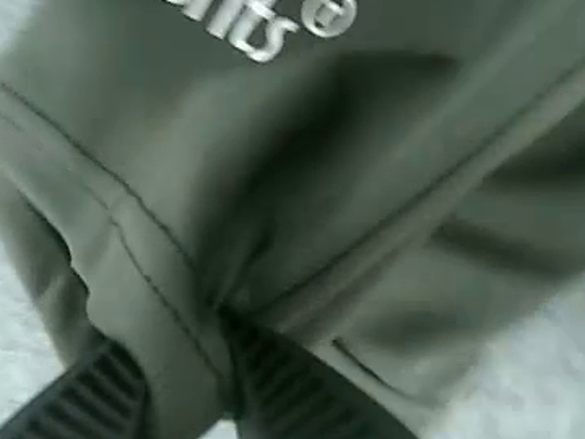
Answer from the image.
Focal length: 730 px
Input: What's the distance to point (47,438) from the camera position?
Output: Approx. 3.7 in
Input: Estimate the camera's range to point (177,322).
Output: Approx. 4.8 in
Input: Give me the range from the camera to point (21,317).
Output: Approx. 9.2 in
Input: Depth reading at point (86,381)?
Output: Approx. 4.2 in
Input: Estimate the distance from the camera to point (381,425).
Output: Approx. 3.9 in
